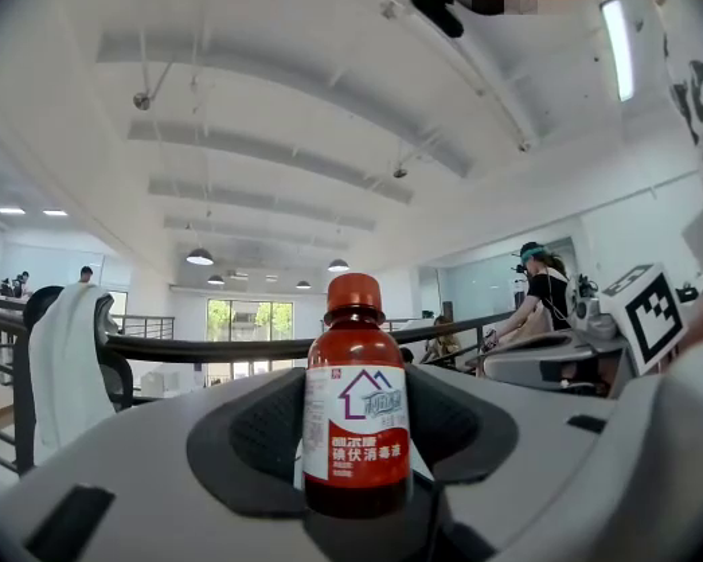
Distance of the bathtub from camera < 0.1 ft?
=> Not in the image.
Do you have the white-and-red label in sight?
=> Yes.
How far is the point at x=305, y=153 from me, looking through this camera? Measure in feet. No need to be exact. Number only.
=> 10
